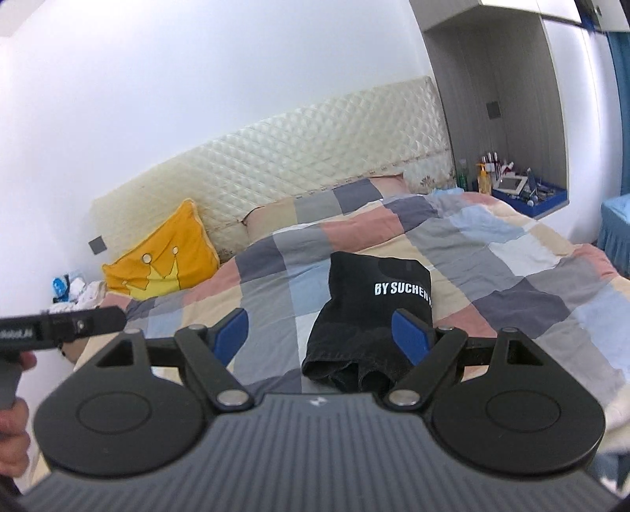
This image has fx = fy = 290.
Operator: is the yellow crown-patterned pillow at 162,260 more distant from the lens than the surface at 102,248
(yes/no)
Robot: No
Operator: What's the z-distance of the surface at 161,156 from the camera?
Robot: ~115.2 centimetres
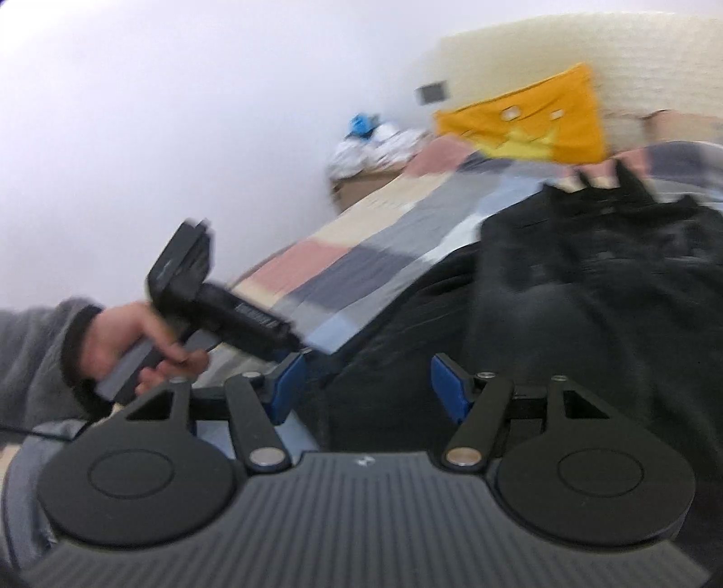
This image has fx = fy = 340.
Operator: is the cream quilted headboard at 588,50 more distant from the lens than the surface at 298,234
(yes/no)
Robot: No
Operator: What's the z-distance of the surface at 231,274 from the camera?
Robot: ~134.9 centimetres
